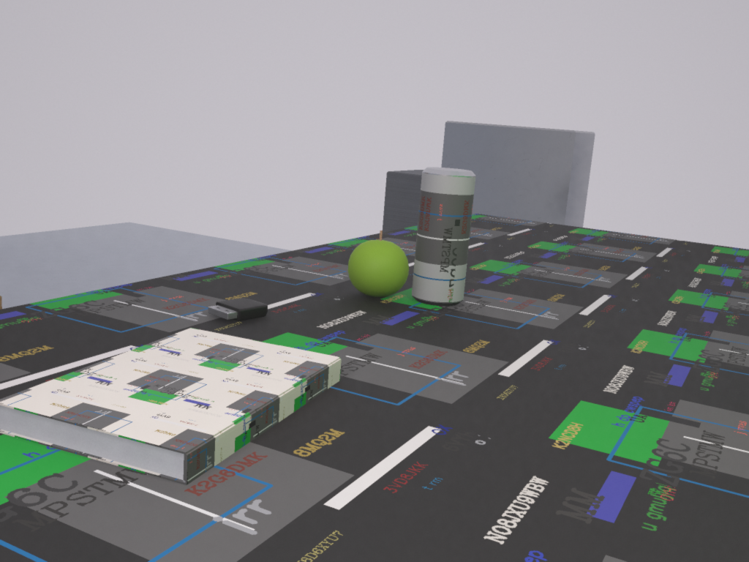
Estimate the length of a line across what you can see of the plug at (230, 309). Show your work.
Actual size ≈ 5.0 cm
Opposite edges: (208, 309), (267, 309)
Size in pixels = 267 - 208 = 59 px
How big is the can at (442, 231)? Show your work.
Actual size ≈ 13.5 cm
Opposite edges: (436, 305), (449, 168)
Size in pixels = √((449 - 436)² + (305 - 168)²) = 138 px
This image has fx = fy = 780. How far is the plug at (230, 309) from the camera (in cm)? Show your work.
Depth = focal length · actual size / size in pixels = 780 · 5.0 / 59 = 66.1 cm
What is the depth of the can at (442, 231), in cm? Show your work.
Depth = focal length · actual size / size in pixels = 780 · 13.5 / 138 = 76.3 cm
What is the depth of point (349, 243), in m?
1.115
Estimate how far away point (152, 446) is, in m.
0.381
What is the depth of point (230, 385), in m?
0.466
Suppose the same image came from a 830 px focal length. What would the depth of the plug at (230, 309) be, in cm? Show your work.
Depth = focal length · actual size / size in pixels = 830 · 5.0 / 59 = 70.3 cm
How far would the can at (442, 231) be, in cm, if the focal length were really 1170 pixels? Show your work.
Depth = focal length · actual size / size in pixels = 1170 · 13.5 / 138 = 114.5 cm
